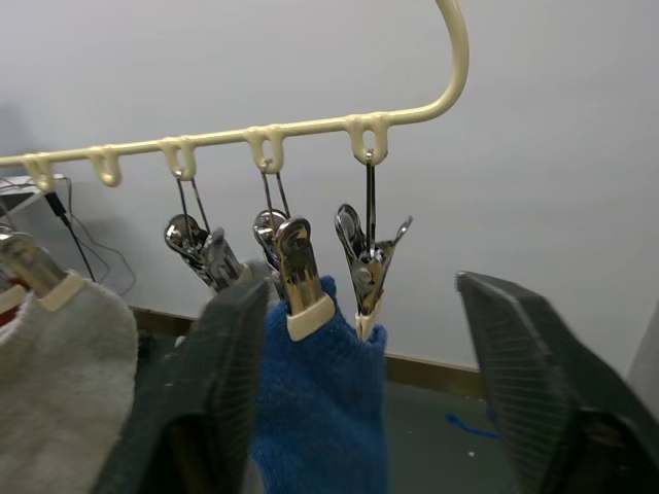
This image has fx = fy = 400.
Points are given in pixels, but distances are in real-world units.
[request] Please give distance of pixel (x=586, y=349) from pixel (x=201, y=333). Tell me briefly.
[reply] 2.7 inches
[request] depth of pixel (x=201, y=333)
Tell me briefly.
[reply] 2.9 inches from the camera.
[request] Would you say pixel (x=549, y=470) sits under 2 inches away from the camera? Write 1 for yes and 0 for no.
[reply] 0
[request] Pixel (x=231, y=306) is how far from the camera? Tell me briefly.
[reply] Roughly 3.2 inches.
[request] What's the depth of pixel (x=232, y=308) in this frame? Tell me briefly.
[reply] That's 3.2 inches.
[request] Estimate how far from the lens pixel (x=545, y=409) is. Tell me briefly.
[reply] Depth: 2.7 inches.
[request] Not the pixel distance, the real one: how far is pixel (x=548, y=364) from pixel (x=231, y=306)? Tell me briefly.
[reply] Around 2.3 inches.
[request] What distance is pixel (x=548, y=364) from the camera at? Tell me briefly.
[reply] Maybe 2.7 inches.
